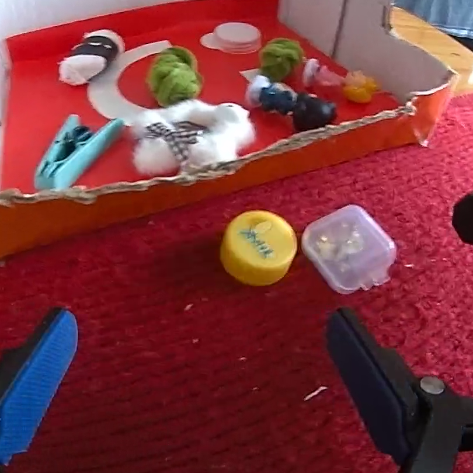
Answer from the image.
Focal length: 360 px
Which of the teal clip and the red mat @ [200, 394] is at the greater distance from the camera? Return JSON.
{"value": "teal clip"}

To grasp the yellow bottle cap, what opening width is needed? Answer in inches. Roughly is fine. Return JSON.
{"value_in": 1}

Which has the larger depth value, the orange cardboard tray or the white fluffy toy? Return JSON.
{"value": "white fluffy toy"}

